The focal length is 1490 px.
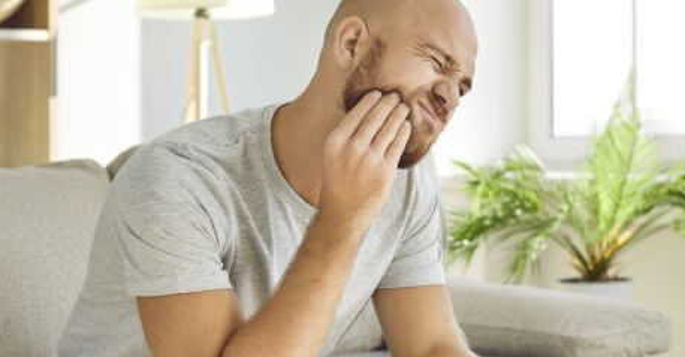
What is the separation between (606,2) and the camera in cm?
460

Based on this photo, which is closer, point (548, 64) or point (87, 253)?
point (87, 253)

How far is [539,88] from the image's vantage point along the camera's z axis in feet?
15.7

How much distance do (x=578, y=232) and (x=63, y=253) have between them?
187 centimetres

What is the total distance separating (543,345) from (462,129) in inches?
77.5

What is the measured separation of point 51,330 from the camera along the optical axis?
2.33 meters

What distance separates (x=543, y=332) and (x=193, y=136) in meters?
1.05

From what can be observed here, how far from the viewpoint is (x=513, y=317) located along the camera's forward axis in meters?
2.72

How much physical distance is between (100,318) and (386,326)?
413 mm

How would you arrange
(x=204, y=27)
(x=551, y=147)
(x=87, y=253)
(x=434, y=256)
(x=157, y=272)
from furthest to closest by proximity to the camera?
(x=551, y=147) → (x=204, y=27) → (x=87, y=253) → (x=434, y=256) → (x=157, y=272)

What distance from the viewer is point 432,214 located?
6.70 ft

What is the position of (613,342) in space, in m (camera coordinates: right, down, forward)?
(0.49, 0.29, 2.66)

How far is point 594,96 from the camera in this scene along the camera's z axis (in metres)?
4.65

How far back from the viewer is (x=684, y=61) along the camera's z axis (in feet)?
14.5

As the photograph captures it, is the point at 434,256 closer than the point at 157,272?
No

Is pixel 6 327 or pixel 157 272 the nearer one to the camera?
pixel 157 272

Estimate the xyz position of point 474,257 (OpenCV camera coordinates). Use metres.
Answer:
(0.40, 0.24, 4.46)

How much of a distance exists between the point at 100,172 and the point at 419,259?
0.84m

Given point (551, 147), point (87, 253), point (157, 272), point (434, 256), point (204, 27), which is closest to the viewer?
point (157, 272)

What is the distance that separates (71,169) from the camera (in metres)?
2.59

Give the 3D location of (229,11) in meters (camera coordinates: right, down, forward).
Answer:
(-0.29, -0.42, 3.78)

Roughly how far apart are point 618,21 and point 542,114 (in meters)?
0.39

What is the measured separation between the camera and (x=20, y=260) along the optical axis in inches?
91.8
